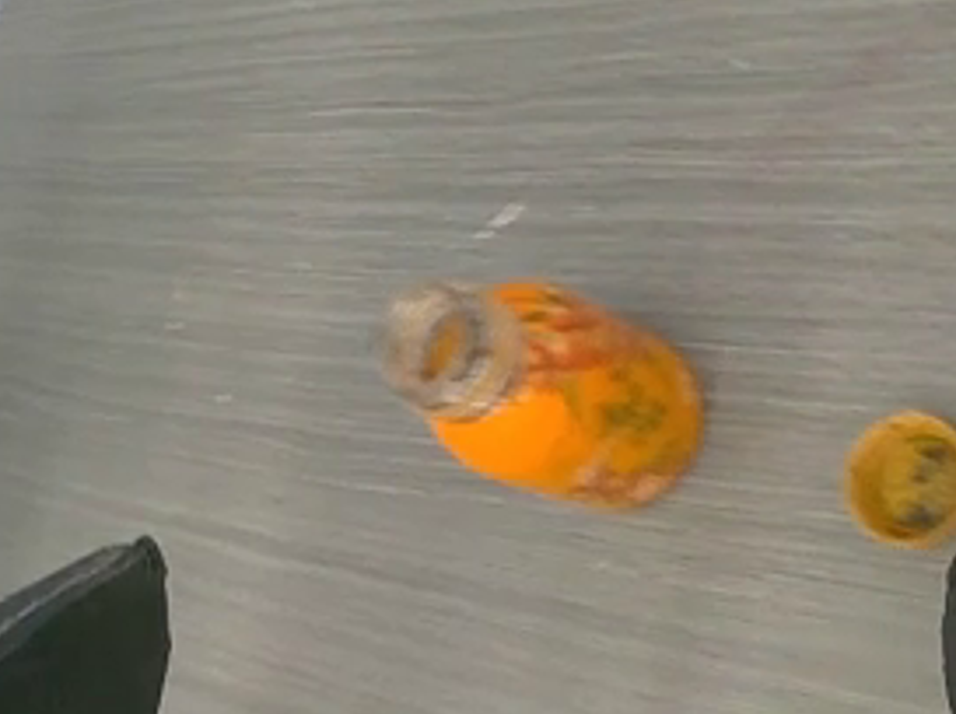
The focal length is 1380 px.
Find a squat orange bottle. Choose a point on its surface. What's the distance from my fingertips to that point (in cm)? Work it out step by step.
Where the fingertips would meet: at (543, 580), depth: about 14.9 cm
Squat orange bottle: at (544, 390), depth: about 40.4 cm
Forward = object depth - fingertip depth = 40.4 - 14.9 = 25.5 cm
Right of the fingertips: about -0.4 cm
Down from the fingertips: about -2.5 cm
Total distance = sqrt(forward^2 + right^2 + down^2) = sqrt(25.5^2 + (-0.4)^2 + (-2.5)^2) = 25.6 cm
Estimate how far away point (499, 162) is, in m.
0.549
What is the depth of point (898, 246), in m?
0.442
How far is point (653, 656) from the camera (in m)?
0.461
